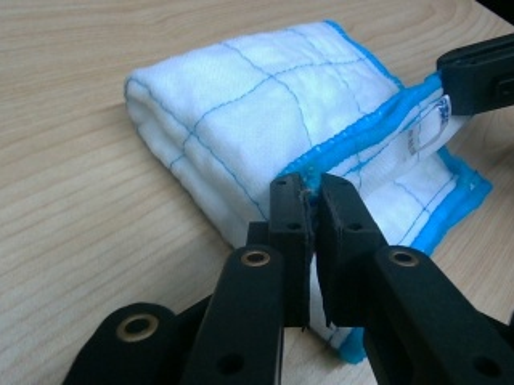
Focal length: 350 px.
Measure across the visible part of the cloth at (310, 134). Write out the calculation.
Real size ≈ 13.6 cm
Opposite edges: (137, 129), (448, 139)
Size in the image = √((448 - 137)² + (139 - 129)²) = 311 px
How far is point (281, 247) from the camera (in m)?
0.078
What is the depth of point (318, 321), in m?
0.109
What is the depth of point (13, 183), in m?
0.122
